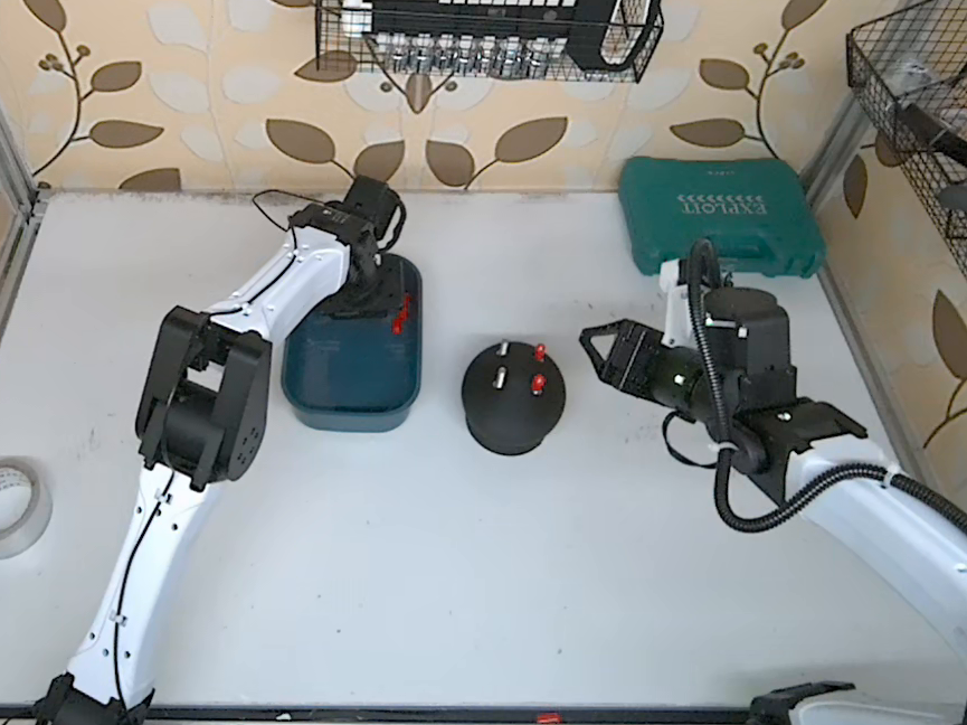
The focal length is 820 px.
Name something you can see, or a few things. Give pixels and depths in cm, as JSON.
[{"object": "black socket set holder", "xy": [610, 15], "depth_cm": 85.3}, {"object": "black dome screw fixture", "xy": [495, 433], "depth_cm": 94.0}]
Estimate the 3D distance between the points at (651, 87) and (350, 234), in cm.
55.8
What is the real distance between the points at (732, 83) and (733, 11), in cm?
11.4
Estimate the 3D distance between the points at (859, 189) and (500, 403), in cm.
65.0
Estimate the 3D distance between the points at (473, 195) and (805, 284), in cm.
47.4
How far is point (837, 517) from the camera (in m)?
0.564
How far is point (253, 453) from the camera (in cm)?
69.8
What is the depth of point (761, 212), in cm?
113.6
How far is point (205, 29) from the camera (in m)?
1.049
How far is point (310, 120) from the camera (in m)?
1.168
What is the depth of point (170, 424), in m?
0.668
